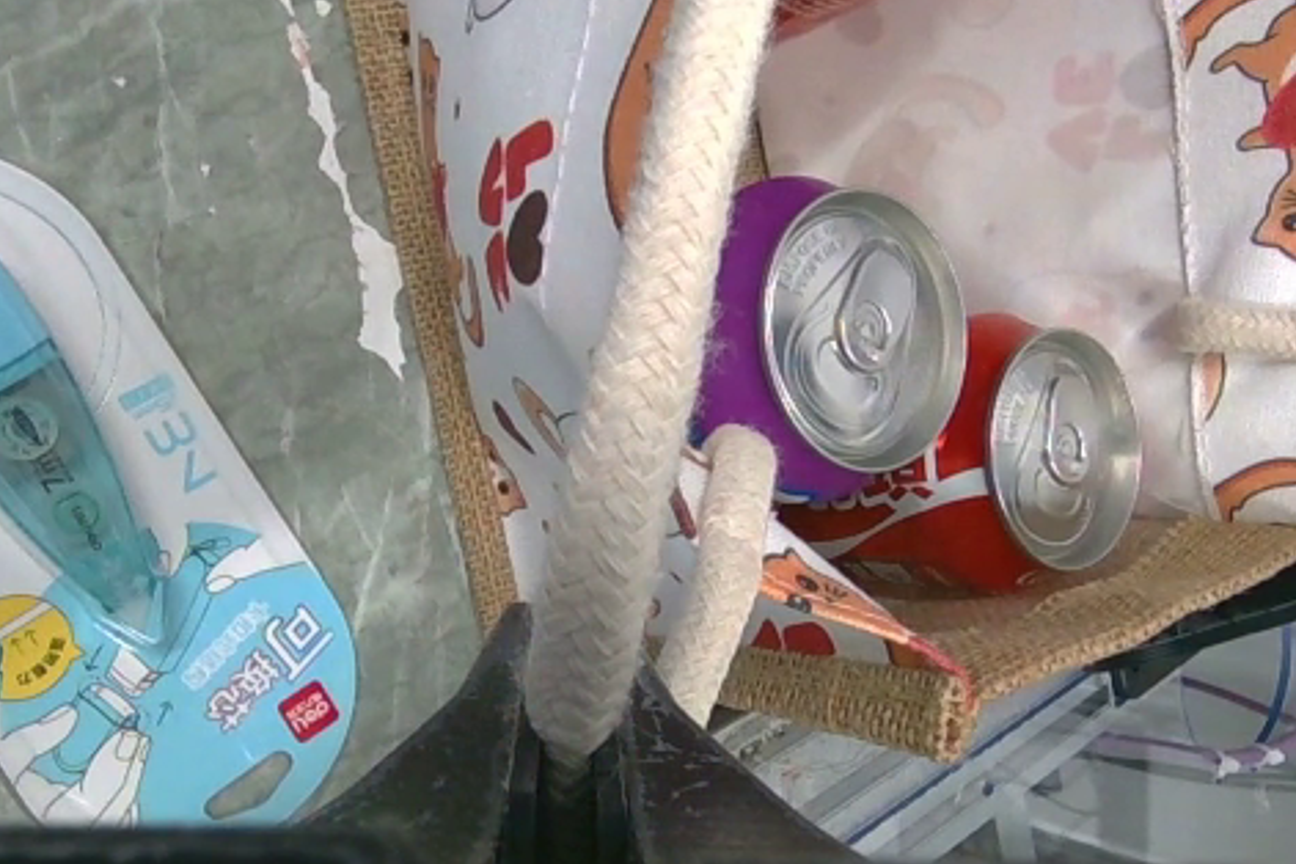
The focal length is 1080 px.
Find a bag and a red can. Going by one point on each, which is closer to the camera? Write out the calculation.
Bag: at (1096, 103), depth ≈ 26.2 cm
Red can: at (1022, 491), depth ≈ 23.0 cm
Depths: 23.0 < 26.2
Closer: red can
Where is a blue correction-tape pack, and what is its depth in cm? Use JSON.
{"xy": [136, 634], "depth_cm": 23.3}
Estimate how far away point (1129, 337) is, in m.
0.258
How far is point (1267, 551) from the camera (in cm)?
22.1
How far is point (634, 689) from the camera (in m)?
0.109
